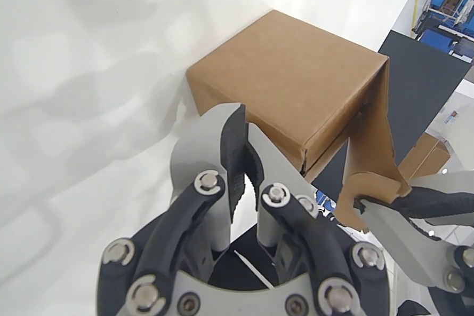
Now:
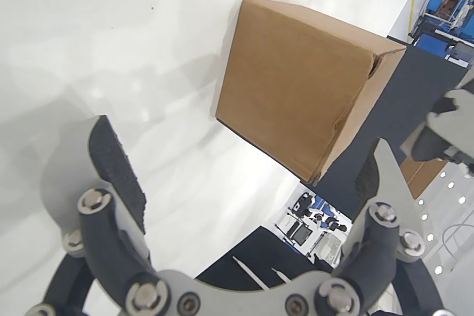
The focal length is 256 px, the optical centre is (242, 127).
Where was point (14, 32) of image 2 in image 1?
[17, 15]
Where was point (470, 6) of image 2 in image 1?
out of view
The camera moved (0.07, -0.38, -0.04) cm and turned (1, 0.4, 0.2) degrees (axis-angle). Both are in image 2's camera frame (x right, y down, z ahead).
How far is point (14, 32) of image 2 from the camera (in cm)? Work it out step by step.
Same point in image 1: (17, 15)
Lens distortion: too large to triangulate
Depth by eye ~ 7.7 cm
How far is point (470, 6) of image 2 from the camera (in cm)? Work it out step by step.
Same point in image 1: out of view, so can't triangulate
Depth by eye ~ 544.7 cm
